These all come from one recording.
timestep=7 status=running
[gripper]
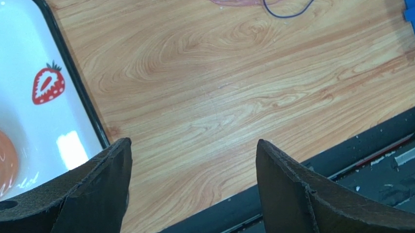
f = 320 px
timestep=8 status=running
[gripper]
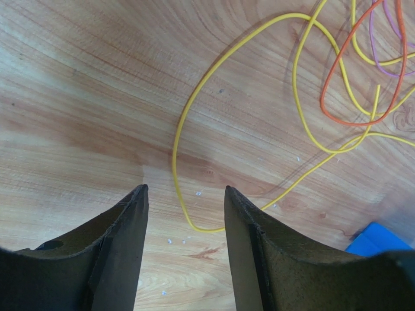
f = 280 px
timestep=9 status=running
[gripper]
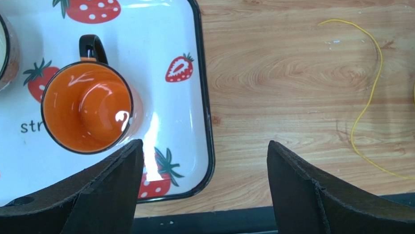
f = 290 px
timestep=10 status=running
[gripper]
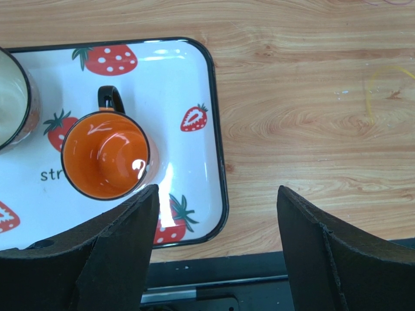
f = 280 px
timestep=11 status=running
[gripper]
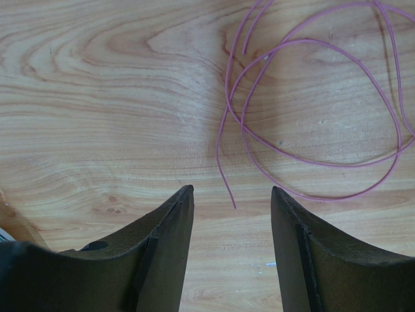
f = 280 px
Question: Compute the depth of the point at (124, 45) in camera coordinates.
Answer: Approximately 151 millimeters.

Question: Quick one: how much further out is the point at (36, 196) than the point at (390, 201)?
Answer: Looks like 52 millimeters.

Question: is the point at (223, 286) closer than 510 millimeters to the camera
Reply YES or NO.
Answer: YES.

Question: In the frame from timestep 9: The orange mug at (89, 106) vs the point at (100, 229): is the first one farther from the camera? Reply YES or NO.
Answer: YES.

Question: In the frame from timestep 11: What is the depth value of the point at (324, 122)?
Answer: Maybe 149 millimeters.

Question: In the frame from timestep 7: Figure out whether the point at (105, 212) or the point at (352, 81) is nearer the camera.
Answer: Going with the point at (105, 212).

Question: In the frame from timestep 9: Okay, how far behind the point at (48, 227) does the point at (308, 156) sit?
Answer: Just about 324 millimeters.

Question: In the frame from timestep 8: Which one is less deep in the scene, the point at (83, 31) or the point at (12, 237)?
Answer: Closer: the point at (83, 31)

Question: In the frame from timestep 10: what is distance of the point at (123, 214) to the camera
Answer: It's about 102 millimeters away.

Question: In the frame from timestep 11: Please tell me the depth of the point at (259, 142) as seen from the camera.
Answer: Looks like 162 millimeters.

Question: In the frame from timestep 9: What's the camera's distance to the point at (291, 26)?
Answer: Around 387 millimeters.

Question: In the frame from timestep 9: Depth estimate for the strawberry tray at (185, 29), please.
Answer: Roughly 369 millimeters.

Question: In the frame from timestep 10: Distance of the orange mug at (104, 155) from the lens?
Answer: It's roughly 360 millimeters from the lens.

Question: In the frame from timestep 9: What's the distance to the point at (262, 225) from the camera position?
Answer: Roughly 381 millimeters.

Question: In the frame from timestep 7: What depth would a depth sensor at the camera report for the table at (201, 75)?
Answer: 354 millimeters, roughly.

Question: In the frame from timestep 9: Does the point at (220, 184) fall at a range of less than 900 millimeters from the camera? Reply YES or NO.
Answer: YES.

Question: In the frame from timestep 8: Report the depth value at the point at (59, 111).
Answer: It's 116 millimeters away.

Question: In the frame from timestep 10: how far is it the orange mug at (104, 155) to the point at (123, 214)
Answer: Estimated: 278 millimeters.

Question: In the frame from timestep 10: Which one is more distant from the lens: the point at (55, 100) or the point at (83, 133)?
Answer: The point at (55, 100) is further away.

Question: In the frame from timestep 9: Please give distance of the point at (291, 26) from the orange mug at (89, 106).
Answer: Around 281 millimeters, point to point.

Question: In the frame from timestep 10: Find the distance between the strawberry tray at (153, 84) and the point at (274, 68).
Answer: My estimate is 168 millimeters.

